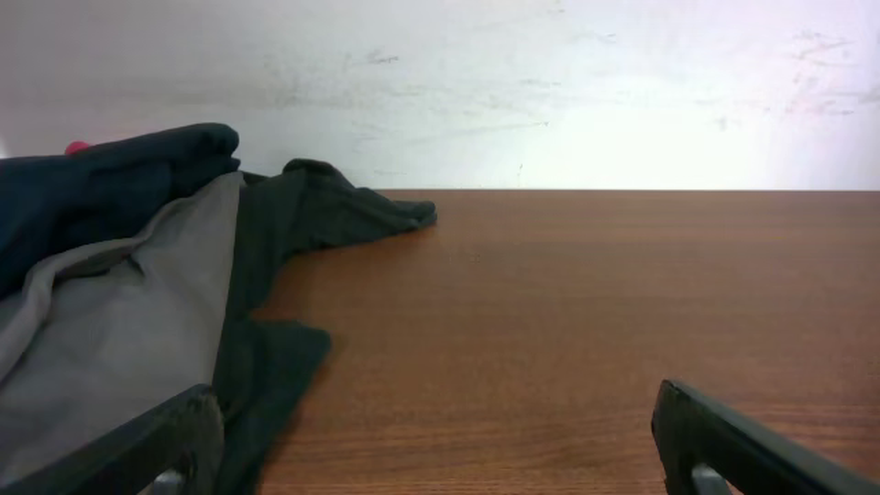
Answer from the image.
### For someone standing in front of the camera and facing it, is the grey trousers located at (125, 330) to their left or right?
Right

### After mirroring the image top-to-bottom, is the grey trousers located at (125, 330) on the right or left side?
Left

